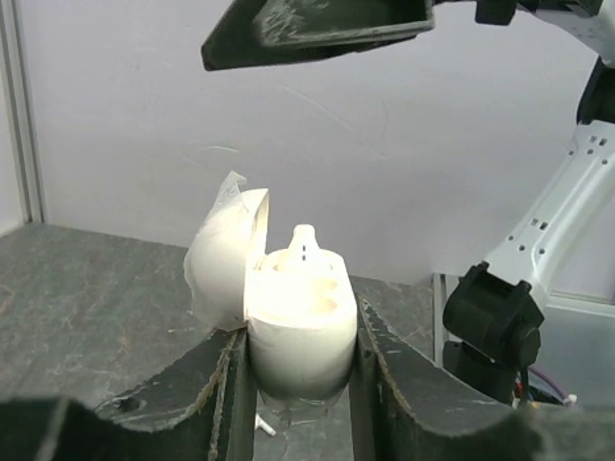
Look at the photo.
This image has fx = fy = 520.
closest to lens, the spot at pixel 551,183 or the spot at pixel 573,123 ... spot at pixel 551,183
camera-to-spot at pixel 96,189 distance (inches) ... 36
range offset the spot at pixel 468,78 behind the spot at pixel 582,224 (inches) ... 9
